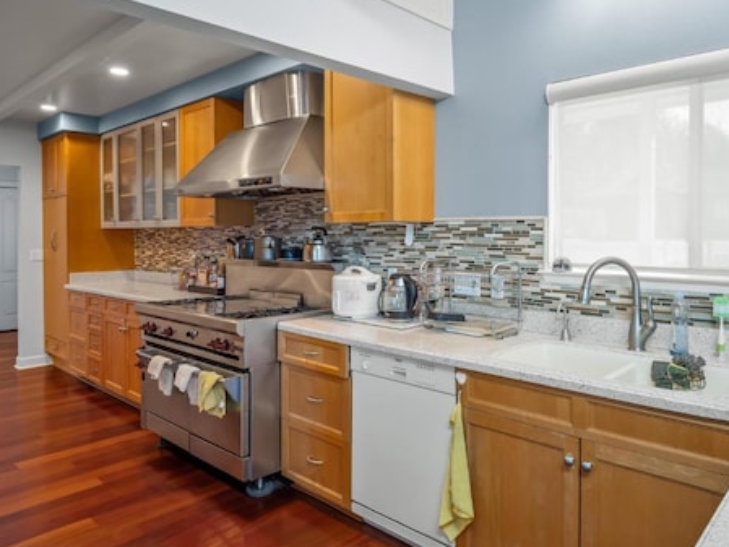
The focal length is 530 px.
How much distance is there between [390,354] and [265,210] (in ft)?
6.96

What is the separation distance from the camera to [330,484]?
2524mm

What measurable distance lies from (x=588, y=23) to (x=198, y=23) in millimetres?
1546

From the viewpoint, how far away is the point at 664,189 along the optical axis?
1.99 m

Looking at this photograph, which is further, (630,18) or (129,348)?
(129,348)

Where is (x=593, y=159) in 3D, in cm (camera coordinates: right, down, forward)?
(99, -49, 218)

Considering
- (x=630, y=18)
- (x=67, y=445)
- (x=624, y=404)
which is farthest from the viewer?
(x=67, y=445)

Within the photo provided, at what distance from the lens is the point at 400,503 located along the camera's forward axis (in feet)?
7.23

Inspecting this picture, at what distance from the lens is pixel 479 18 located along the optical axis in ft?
8.11

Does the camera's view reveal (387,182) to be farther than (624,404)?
Yes

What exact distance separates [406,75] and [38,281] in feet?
16.0

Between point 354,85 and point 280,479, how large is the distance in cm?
210

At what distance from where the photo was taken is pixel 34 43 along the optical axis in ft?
10.9

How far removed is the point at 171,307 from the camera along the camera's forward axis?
10.6 ft

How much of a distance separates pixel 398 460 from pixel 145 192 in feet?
11.4

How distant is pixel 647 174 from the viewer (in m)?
2.04

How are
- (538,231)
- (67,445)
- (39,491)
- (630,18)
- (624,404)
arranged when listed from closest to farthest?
1. (624,404)
2. (630,18)
3. (538,231)
4. (39,491)
5. (67,445)

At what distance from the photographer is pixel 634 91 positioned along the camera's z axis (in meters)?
2.03

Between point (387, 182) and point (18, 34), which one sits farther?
point (18, 34)

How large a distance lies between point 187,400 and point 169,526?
2.33ft

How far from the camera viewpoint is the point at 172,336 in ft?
10.4

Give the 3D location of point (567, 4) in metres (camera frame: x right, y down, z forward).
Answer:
(0.88, -1.17, 2.16)

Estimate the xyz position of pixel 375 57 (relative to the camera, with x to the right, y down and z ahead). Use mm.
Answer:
(51, -902, 2167)
